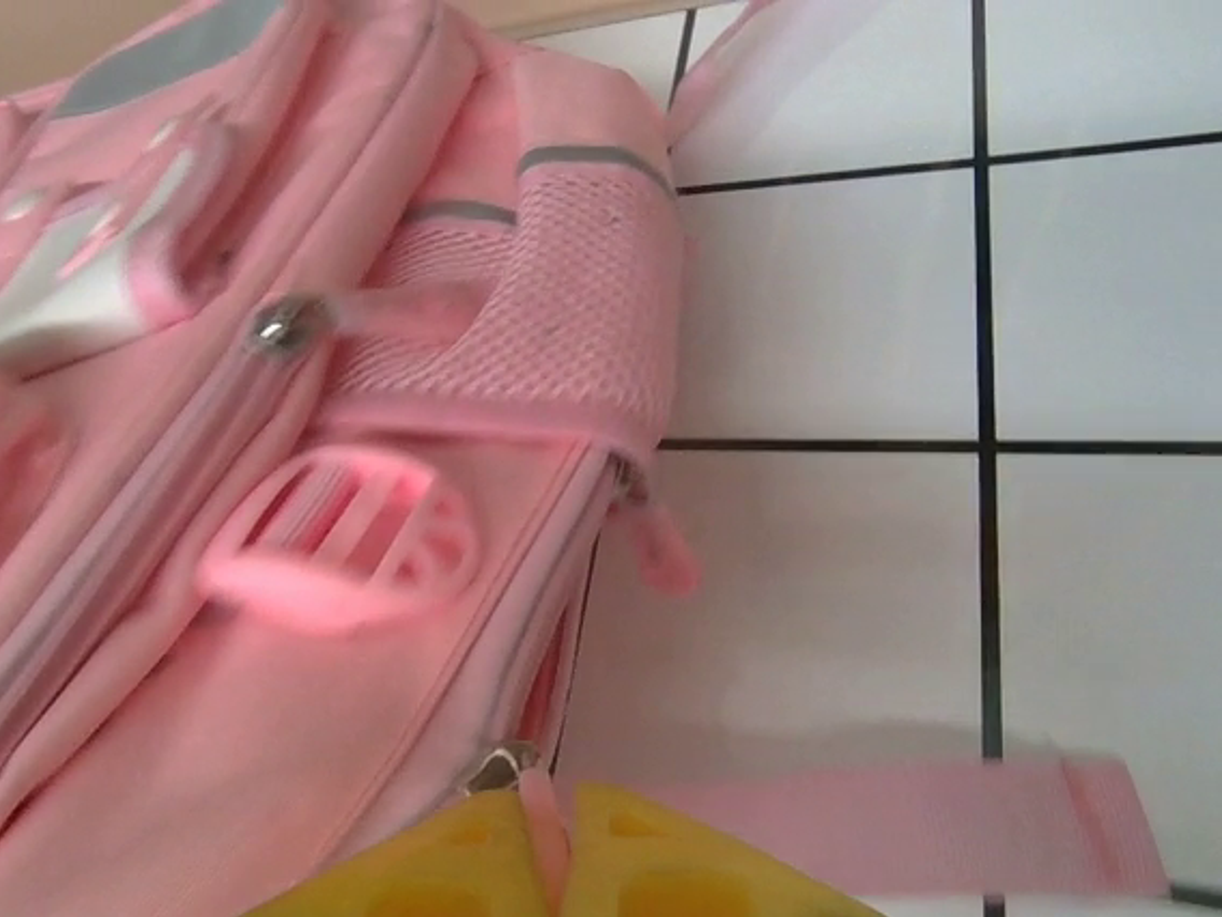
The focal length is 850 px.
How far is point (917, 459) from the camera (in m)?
0.218
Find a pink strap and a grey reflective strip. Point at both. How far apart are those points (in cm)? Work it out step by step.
Pink strap: pixel (1018, 827), depth ≈ 17.3 cm
Grey reflective strip: pixel (196, 44), depth ≈ 25.1 cm
Gap in the image plane ≈ 28.7 cm
Depth gap = 25.1 - 17.3 = 7.8 cm
Distance = √(gap in the image plane² + depth gap²) = √(28.7² + 7.8²) = 29.7 cm
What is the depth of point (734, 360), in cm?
24.9
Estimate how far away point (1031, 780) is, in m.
0.176
